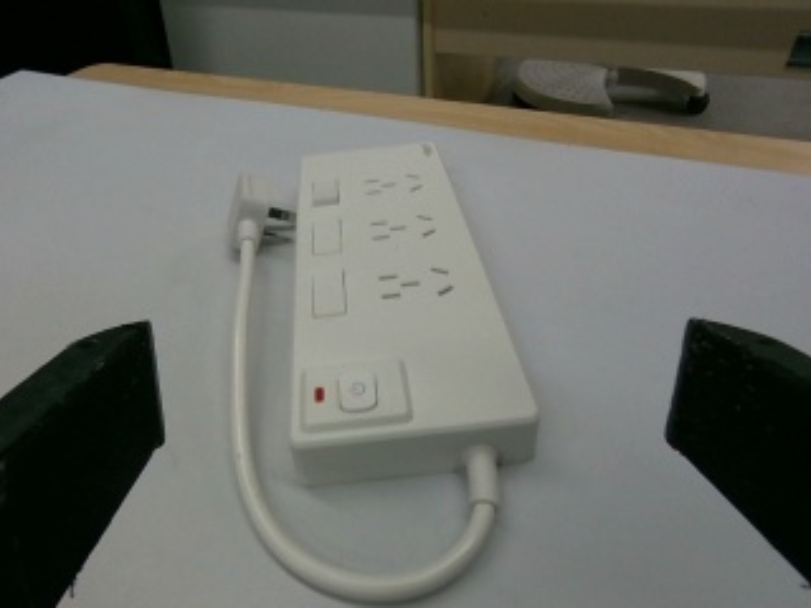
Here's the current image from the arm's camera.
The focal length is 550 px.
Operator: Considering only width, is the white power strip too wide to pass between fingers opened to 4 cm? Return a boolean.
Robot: True
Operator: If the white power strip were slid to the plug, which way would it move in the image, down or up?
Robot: Up.
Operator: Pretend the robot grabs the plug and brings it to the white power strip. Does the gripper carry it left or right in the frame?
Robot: Right.
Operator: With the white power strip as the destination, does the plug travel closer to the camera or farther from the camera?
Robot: Closer.
